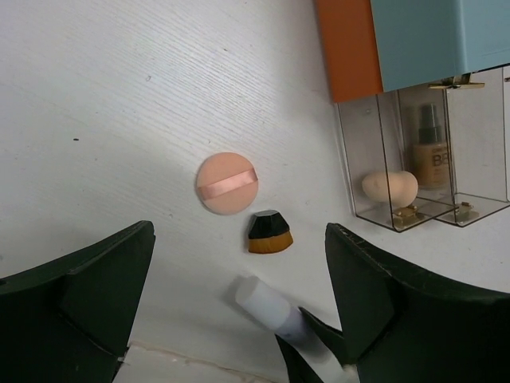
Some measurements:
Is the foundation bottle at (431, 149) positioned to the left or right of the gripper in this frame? Right
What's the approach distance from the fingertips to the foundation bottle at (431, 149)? Around 6.7in
